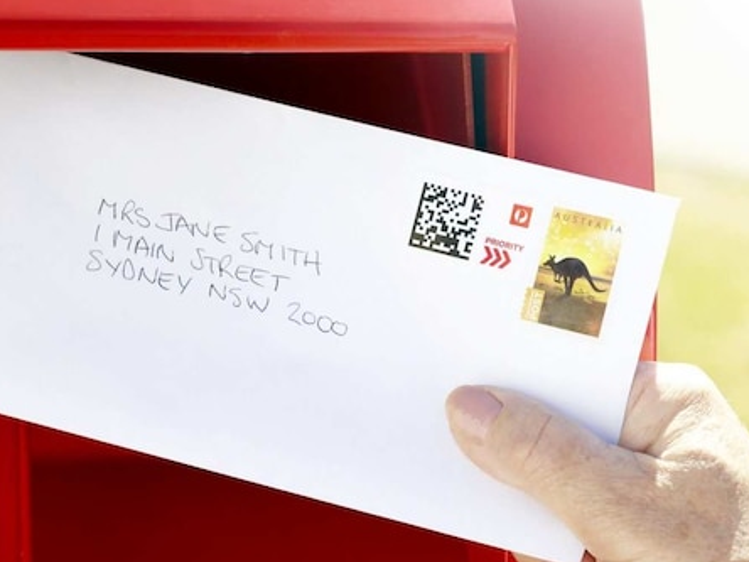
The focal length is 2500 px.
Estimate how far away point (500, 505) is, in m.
0.801
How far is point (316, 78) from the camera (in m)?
0.912
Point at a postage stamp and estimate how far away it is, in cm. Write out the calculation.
Pixel: (574, 272)
Edges: (559, 326), (591, 215)
Apparent span = √((591 - 559)² + (326 - 215)²) = 116 px
Physical span ≈ 3.6 cm
Distance from the camera = focal length · physical span / apparent span = 2500 · 3.6 / 116 = 77.6 cm
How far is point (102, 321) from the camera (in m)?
0.778
